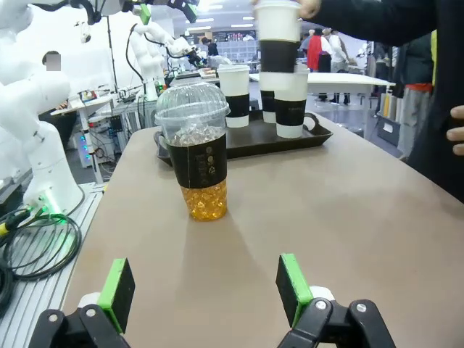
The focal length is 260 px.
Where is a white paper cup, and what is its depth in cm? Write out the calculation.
Location: (234, 76)
Edge pixels: (232, 127), (233, 65)
Span in pixels = sqrt((233 - 232)^2 + (127 - 65)^2) = 62 px
Real span ≈ 16.5 cm
Distance = focal length * real span / span in pixels = 260 * 16.5 / 62 = 69.2 cm
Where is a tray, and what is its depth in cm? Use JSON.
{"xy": [255, 133], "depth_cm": 65.1}
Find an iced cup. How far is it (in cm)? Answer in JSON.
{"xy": [192, 110], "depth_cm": 28.7}
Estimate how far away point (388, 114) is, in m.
2.877
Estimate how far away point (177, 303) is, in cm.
23.5
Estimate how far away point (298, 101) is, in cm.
55.4
